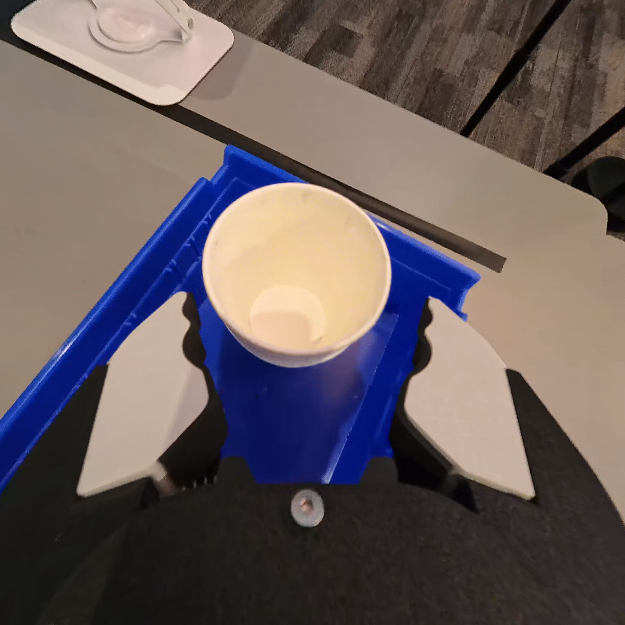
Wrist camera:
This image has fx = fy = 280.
### what depth is the single cup located at [295, 273] at
Roughly is fine. Write numbers in words.
eighteen centimetres

### what depth is the point at [332, 380] at
Roughly is fine. Write numbers in words.
twenty-seven centimetres

### what depth is the point at [169, 430] at
Roughly is fine. Write numbers in words.
six centimetres

### what depth is the point at [564, 424] at
Roughly is fine. Write numbers in words.
twenty-nine centimetres

### what depth is the point at [351, 37] at
Roughly is fine. Write numbers in words.
one hundred forty-nine centimetres

